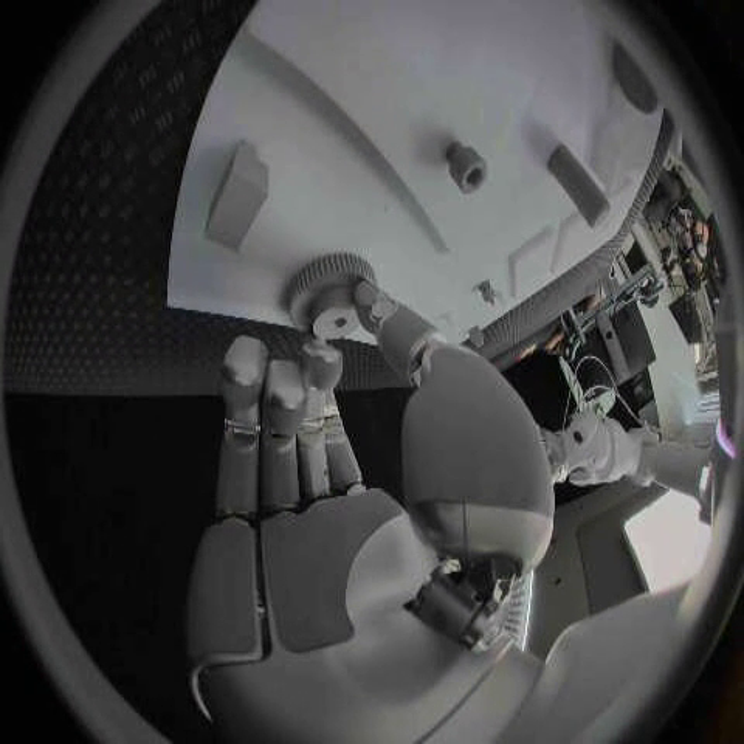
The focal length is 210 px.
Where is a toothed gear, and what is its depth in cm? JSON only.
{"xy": [329, 275], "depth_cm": 11.0}
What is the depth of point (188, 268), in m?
0.077
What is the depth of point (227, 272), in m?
0.091
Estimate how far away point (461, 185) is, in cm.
6.1
